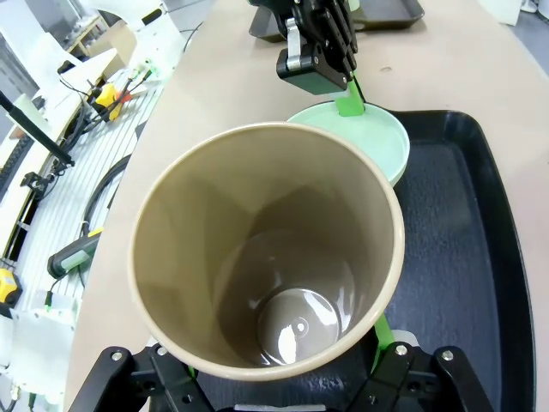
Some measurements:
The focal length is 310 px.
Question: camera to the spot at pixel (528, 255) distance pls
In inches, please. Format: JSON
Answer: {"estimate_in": 7.9}

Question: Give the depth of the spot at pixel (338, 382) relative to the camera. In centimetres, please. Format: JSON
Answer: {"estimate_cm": 19.9}

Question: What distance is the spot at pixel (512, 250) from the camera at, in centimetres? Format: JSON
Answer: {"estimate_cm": 19.3}

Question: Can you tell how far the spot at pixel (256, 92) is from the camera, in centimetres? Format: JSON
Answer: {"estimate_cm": 39.8}

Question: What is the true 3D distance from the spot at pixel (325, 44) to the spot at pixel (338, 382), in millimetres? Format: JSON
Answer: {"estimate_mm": 241}

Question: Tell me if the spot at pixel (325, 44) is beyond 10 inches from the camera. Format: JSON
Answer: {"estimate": false}

